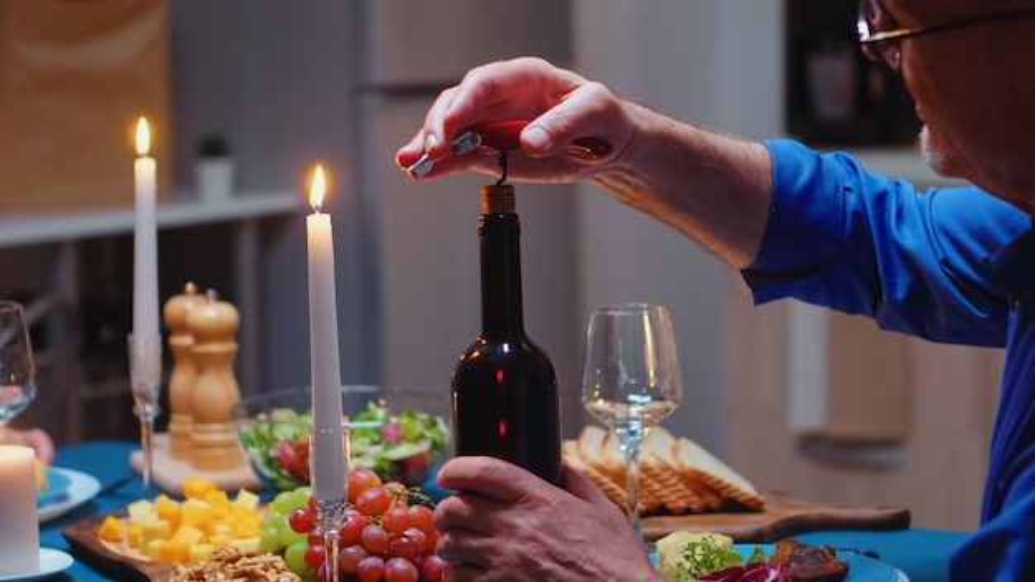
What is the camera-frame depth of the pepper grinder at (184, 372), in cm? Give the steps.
Edge pixels: (189, 282), (172, 455)
True size parallel to the image plane ≈ 20.9 cm
Size in pixels = √((189 - 172)² + (455 - 282)²) = 174 px
Focal length ≈ 1570 px
Depth = focal length · true size / size in pixels = 1570 · 20.9 / 174 = 188.6 cm
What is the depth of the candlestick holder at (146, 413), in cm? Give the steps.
Edge pixels: (143, 336), (150, 487)
True size parallel to the image plane ≈ 16.0 cm
Size in pixels = √((150 - 143)² + (487 - 336)²) = 151 px
Depth = focal length · true size / size in pixels = 1570 · 16.0 / 151 = 166.4 cm
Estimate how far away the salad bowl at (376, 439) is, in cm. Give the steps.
Edge pixels: (239, 443), (450, 431)
True size parallel to the image plane ≈ 22.4 cm
Size in pixels = √((450 - 239)² + (443 - 431)²) = 211 px
Depth = focal length · true size / size in pixels = 1570 · 22.4 / 211 = 166.7 cm
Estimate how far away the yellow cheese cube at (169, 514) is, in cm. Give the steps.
Edge pixels: (171, 499), (171, 531)
True size parallel to the image plane ≈ 3.0 cm
Size in pixels = 531 - 499 = 32 px
Depth = focal length · true size / size in pixels = 1570 · 3.0 / 32 = 147.2 cm
